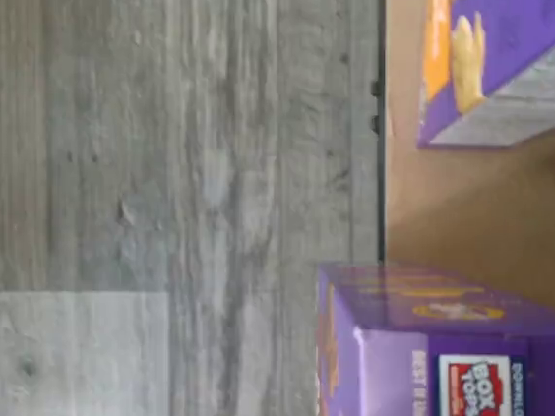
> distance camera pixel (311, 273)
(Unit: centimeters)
39.3 centimeters
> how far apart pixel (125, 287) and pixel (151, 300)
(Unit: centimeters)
1.9 centimeters
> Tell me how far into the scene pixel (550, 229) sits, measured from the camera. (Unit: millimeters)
315 millimeters
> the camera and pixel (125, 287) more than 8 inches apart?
yep
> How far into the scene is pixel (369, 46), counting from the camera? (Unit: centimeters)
39.4 centimeters
